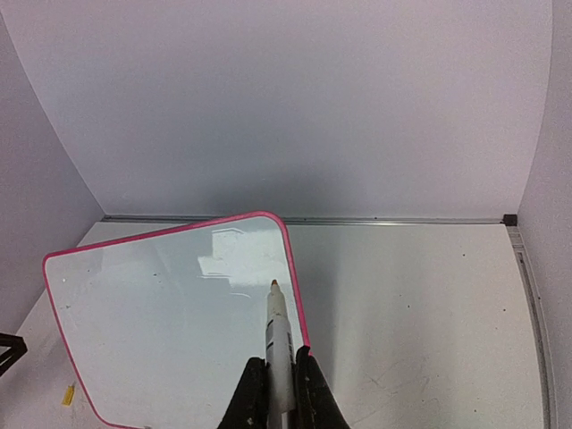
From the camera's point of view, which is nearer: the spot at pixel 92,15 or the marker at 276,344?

marker at 276,344

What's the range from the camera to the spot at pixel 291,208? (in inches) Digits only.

26.4

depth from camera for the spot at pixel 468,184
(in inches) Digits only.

19.8

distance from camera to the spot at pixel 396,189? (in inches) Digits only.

22.1

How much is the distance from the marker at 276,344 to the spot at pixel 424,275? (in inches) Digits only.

17.5

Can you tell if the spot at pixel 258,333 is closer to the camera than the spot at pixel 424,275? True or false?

True

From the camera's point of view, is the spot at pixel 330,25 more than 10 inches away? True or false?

True

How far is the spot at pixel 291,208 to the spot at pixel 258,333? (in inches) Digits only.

15.4

